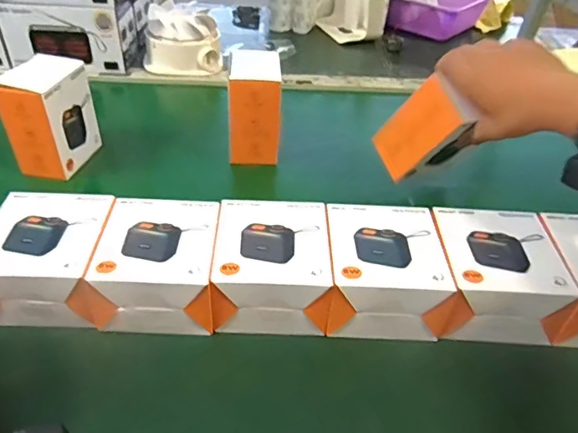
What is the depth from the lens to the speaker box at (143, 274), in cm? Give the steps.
Edge pixels: (151, 199), (151, 333)
True span across the view ≈ 12.1 cm
Span in the image = 333 − 199 = 134 px
Focal length ≈ 480 px
Distance = focal length × true span ÷ span in the image = 480 × 12.1 ÷ 134 = 43.3 cm
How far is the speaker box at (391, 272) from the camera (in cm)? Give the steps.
Edge pixels: (391, 206), (391, 340)
True span across the view ≈ 12.1 cm
Span in the image = 340 − 206 = 134 px
Distance = focal length × true span ÷ span in the image = 480 × 12.1 ÷ 134 = 43.3 cm
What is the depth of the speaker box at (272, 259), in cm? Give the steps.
Edge pixels: (272, 200), (272, 334)
True span across the view ≈ 12.2 cm
Span in the image = 334 − 200 = 134 px
Distance = focal length × true span ÷ span in the image = 480 × 12.2 ÷ 134 = 43.7 cm
